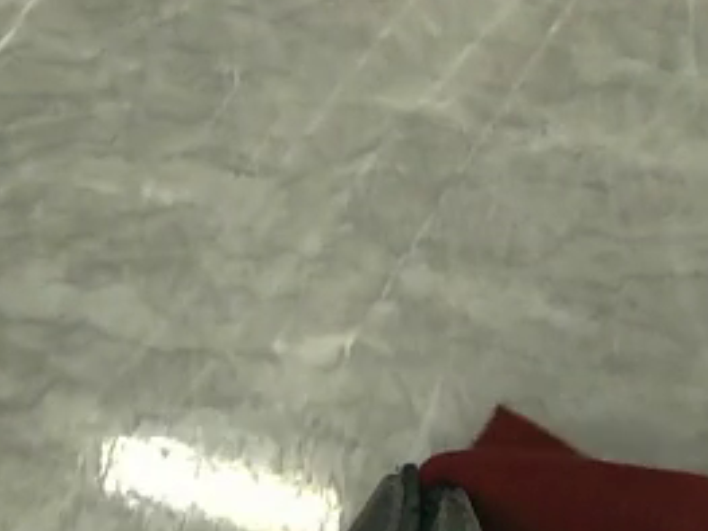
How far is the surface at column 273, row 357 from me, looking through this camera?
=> 22.4 cm
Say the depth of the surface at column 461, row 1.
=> 24.1 cm
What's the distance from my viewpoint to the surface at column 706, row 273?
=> 22.4 cm
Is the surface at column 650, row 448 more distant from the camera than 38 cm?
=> no
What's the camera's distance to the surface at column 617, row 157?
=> 23.1 cm
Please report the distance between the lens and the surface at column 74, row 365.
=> 22.5 cm
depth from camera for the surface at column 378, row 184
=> 23.2 cm
